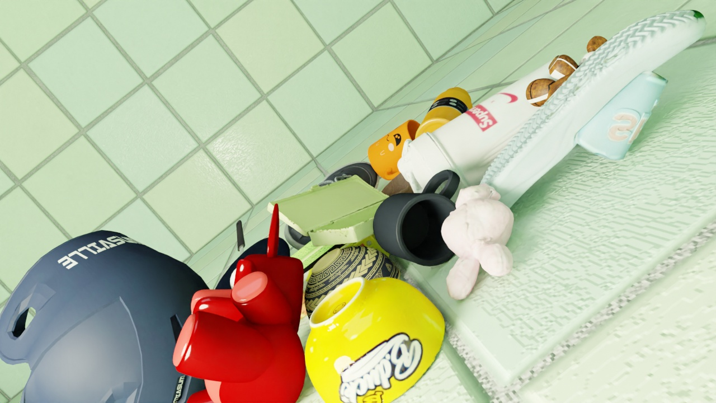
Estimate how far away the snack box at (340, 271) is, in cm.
64.6
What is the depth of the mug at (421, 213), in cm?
53.5
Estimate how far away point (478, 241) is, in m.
0.418
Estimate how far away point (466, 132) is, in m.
0.558
